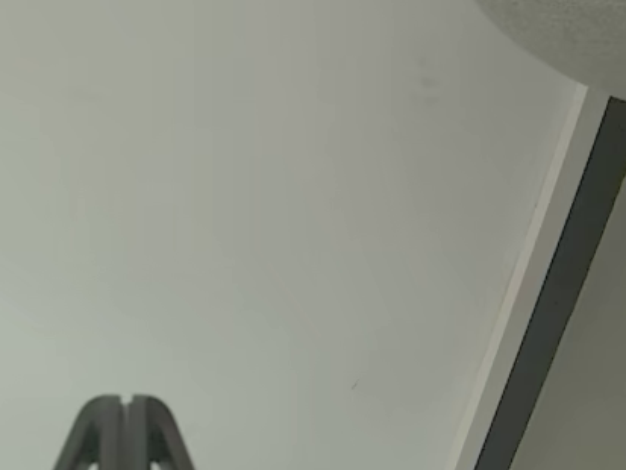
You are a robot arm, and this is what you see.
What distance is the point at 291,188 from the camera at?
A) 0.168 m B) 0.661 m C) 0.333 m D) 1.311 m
B
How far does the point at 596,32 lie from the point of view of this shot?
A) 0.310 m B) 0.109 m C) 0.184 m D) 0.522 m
A
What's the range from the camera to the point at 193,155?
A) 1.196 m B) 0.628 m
B
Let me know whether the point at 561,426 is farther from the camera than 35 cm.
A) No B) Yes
B
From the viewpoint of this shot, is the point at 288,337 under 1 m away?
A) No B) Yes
B
